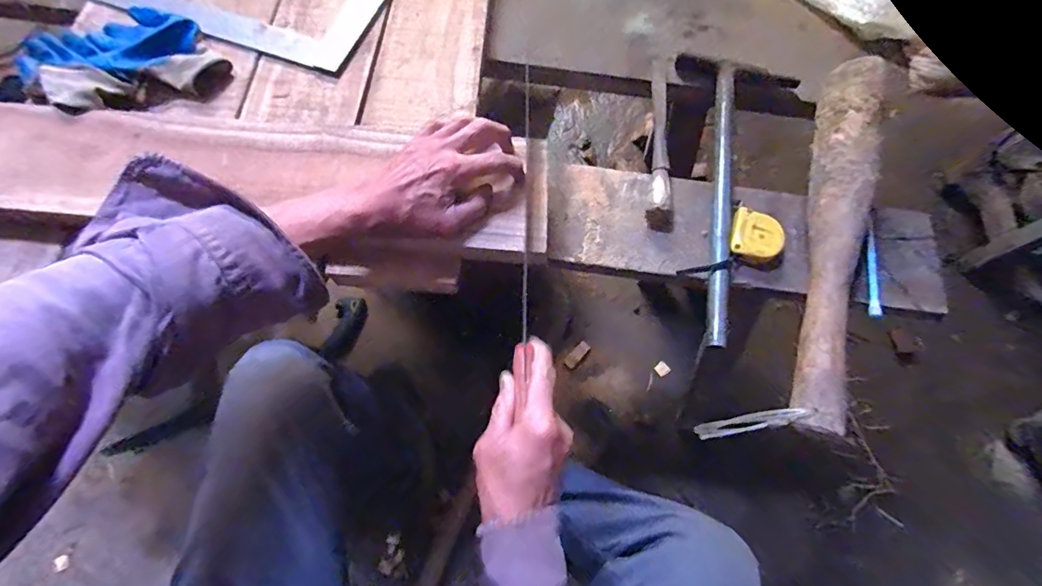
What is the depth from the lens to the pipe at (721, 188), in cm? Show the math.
Edges: (726, 62), (716, 347)
Real size across the line of sight: about 33.5 cm
Apparent size = sqrt((726 - 716)^2 + (347 - 62)^2) = 285 px
Focal length: about 480 px
Depth = focal length * real size / apparent size = 480 * 33.5 / 285 = 56.4 cm
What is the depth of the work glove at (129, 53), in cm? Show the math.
Edges: (0, 83), (232, 68)
Real size across the line of sight: about 26.8 cm
Apparent size = sqrt((232 - 0)^2 + (83 - 68)^2) = 232 px
Depth = focal length * real size / apparent size = 480 * 26.8 / 232 = 55.4 cm
